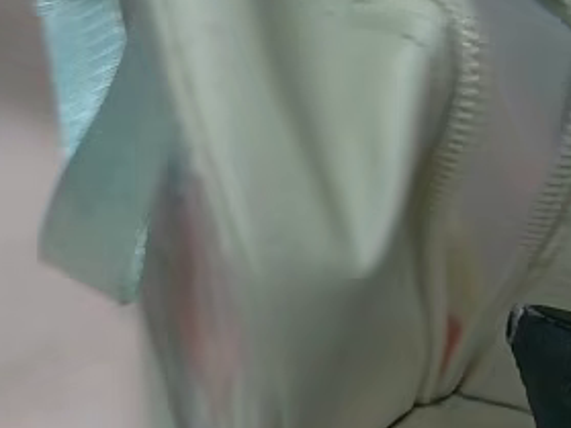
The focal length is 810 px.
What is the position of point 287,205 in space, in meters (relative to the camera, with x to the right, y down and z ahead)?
(0.000, -0.001, 0.085)

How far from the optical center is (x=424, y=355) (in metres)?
0.11

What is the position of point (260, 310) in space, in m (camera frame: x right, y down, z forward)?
(-0.003, 0.010, 0.085)

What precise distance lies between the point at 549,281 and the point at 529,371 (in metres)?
0.01

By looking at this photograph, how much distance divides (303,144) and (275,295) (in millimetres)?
17

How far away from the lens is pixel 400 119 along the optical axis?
0.09 meters

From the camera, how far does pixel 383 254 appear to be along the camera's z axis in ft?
0.29

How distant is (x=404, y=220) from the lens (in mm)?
90

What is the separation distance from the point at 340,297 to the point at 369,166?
0.01 meters

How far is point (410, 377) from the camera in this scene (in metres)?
0.11

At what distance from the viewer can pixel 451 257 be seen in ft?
0.32

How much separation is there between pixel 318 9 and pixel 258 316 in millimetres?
37

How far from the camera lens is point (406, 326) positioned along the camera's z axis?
3.92 inches

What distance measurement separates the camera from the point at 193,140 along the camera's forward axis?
0.09 metres

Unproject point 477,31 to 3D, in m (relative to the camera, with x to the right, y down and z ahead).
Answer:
(0.021, -0.020, 0.093)

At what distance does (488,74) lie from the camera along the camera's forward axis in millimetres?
93
